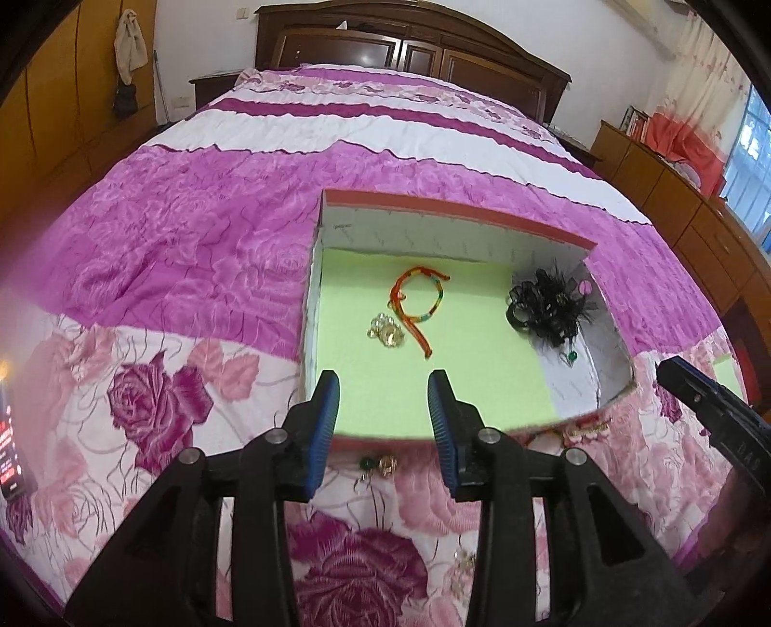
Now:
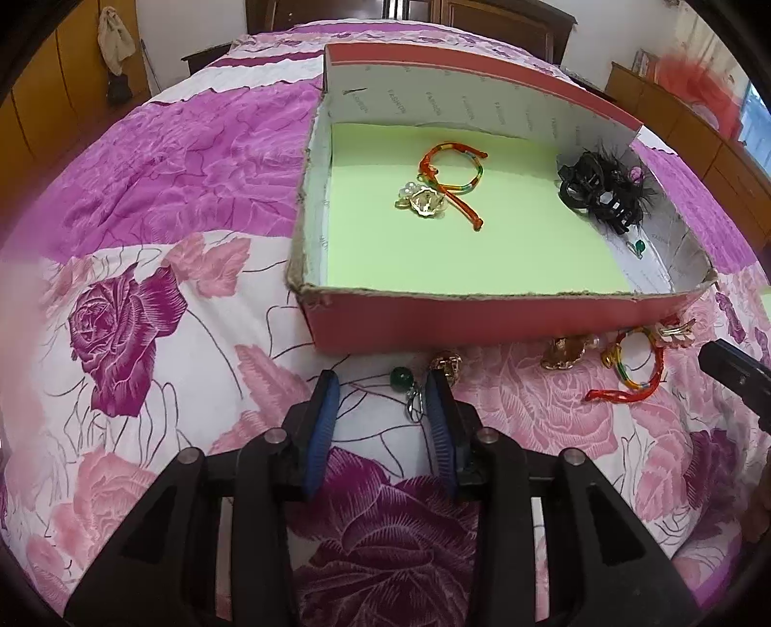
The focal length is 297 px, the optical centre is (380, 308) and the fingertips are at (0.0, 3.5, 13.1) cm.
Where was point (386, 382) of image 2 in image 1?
[352, 469]
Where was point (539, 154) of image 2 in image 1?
[497, 273]
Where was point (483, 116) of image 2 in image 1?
[449, 248]
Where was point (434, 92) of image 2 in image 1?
[410, 230]
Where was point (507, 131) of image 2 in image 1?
[469, 257]
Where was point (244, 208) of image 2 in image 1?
[252, 325]
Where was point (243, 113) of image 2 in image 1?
[247, 208]
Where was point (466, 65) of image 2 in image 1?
[439, 209]
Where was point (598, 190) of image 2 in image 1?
[538, 315]
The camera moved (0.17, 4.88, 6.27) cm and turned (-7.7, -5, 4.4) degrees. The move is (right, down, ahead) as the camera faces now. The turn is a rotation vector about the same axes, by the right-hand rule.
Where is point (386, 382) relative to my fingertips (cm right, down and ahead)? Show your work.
Same point in image 1: (352, 469)
Lens distortion: too large to triangulate
Estimated depth ≈ 11.3 cm
Right of the camera = (x − centre x) × depth / focal length = (386 − 380) × 11.3 / 297 = 0.2 cm
Down from the camera = (y − centre y) × depth / focal length = (382 − 308) × 11.3 / 297 = 2.8 cm
From the fingertips = (right, down, depth) − fingertips = (0.2, 2.8, 11.3) − (0.0, 3.5, 13.1) = (0.2, -0.7, -1.8) cm
Between the fingers? maybe
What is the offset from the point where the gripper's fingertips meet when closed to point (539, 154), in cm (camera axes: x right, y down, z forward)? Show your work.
Same point in image 1: (497, 273)
Lens distortion: too large to triangulate
Estimated depth ≈ 19.9 cm
Right of the camera ≈ 13.5 cm
Down from the camera ≈ -13.0 cm
From the fingertips = (right, down, depth) − fingertips = (13.5, -13.0, 19.9) − (0.0, 3.5, 13.1) = (13.5, -16.5, 6.8) cm
Between the fingers? no
